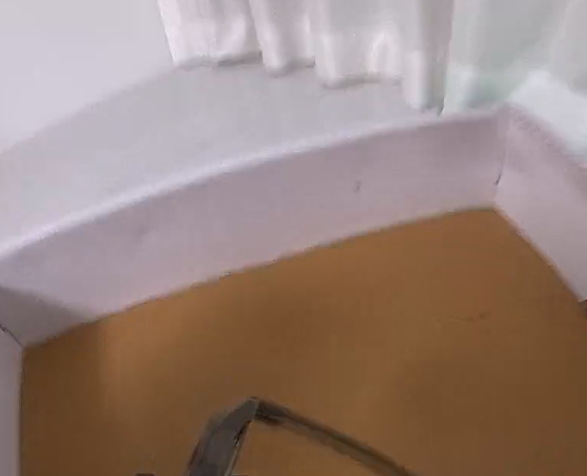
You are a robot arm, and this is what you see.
**What distance is the point at (x=102, y=369) from the camera at (cm)? Leave out the unit.**
29.5

**How much distance separates the camera from the point at (x=468, y=59) (cm)? Leave out the unit.**
49.4

**For the log: distance between the point at (x=468, y=59) and the point at (x=103, y=183) (cm)? Leave out the unit.**
45.8

**Compare the depth of the point at (x=312, y=361) and the point at (x=419, y=13); which is closer to the camera?**
point at (x=312, y=361)

**Checking: how far is the point at (x=577, y=211) from my camera right now (cm)? Leave out the unit.**
30.3

**Which of the point at (x=270, y=28) and the point at (x=103, y=183) is at the greater distance from the camera?**
point at (x=270, y=28)

**How far does the point at (x=270, y=28) sit from the point at (x=577, y=211) (cm)? Leave out the unit.**
57.8

**Tell me how far it is between the point at (x=419, y=13) and the point at (x=312, y=361). [cm] Leave out the unit.**
45.2

